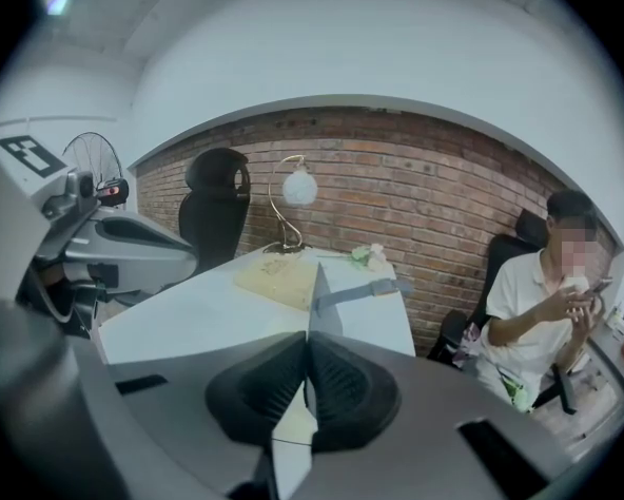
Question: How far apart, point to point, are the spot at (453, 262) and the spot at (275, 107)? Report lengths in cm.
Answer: About 114.2 cm.

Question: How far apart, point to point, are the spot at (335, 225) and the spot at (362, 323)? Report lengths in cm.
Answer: About 52.1 cm.

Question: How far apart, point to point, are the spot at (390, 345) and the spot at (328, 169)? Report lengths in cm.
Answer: About 72.6 cm.

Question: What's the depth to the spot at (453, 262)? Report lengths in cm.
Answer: About 62.5 cm.

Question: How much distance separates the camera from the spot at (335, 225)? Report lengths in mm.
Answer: About 767 mm.

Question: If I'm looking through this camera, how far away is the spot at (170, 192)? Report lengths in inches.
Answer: About 44.4 in.

